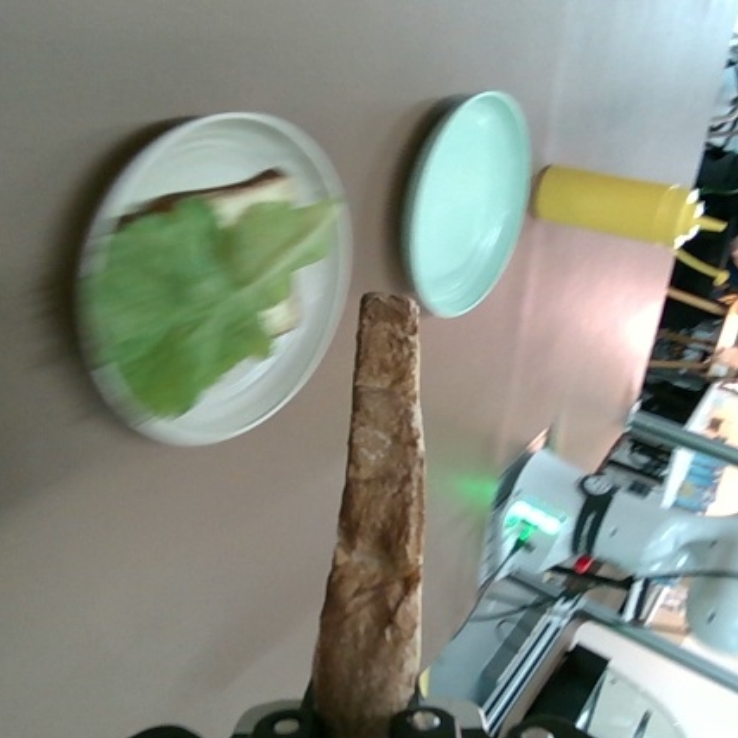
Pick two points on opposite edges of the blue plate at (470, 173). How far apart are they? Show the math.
Actual span ~ 19.7 cm
Opposite edges: (447, 317), (485, 92)
Span in pixels = sqrt((485 - 447)**2 + (317 - 92)**2) = 228 px
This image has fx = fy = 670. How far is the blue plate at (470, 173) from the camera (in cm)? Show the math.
Depth = focal length * actual span / span in pixels = 670 * 19.7 / 228 = 57.9 cm
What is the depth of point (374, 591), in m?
0.125
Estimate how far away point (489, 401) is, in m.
0.876
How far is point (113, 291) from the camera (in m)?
0.338
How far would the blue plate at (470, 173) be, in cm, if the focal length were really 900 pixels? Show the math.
Depth = focal length * actual span / span in pixels = 900 * 19.7 / 228 = 77.8 cm
